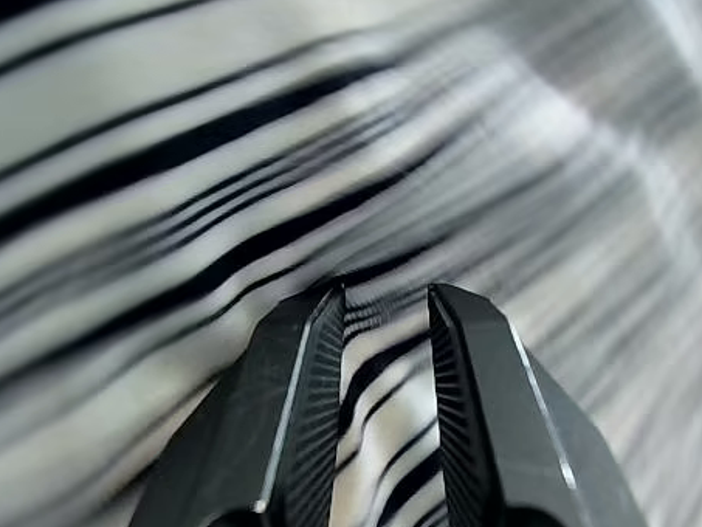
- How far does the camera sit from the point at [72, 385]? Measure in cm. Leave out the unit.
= 8.0
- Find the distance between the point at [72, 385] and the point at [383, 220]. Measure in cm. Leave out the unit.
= 6.3
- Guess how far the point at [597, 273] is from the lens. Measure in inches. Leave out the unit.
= 4.9
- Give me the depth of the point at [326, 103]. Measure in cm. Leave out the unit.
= 9.6
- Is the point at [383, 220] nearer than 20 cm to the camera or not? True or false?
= true
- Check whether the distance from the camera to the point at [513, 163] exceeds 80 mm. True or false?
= true
